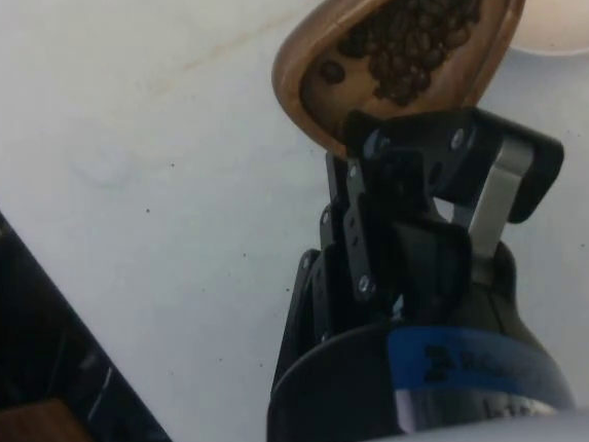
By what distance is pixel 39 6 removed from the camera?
499 millimetres

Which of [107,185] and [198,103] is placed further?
[107,185]

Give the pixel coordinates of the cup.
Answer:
(404, 52)

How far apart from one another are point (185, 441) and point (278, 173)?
376mm

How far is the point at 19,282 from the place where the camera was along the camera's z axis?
1704 mm

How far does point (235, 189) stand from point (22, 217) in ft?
0.815

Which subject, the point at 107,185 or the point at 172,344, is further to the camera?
the point at 172,344

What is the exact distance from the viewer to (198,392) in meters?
0.657

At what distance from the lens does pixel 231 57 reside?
18.17 inches

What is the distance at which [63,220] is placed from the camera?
1.985 feet

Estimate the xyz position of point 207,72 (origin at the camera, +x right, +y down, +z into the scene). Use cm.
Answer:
(-6.6, -11.2, 47.5)

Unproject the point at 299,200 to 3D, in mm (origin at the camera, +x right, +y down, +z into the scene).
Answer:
(4, -16, 500)

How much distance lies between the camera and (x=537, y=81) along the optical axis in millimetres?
396

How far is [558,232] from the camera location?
0.436 metres

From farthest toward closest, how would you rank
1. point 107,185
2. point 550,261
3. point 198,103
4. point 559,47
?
point 107,185, point 198,103, point 550,261, point 559,47

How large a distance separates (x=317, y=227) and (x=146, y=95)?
0.569ft

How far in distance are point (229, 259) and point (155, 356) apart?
0.171 meters

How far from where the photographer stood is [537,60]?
1.279ft
